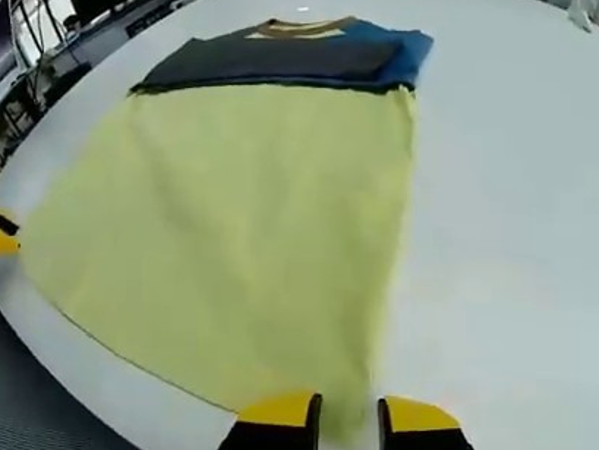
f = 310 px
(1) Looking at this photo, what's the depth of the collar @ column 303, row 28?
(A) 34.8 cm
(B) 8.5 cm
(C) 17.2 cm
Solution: (A)
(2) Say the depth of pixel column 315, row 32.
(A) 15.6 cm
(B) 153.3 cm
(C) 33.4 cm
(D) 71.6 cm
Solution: (C)
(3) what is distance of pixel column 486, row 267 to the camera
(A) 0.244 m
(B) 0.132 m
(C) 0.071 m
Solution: (B)
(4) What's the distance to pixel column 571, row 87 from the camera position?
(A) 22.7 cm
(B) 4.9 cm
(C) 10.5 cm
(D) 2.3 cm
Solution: (A)
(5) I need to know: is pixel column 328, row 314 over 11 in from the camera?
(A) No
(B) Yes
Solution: (A)
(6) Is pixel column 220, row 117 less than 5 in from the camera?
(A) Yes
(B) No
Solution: (B)
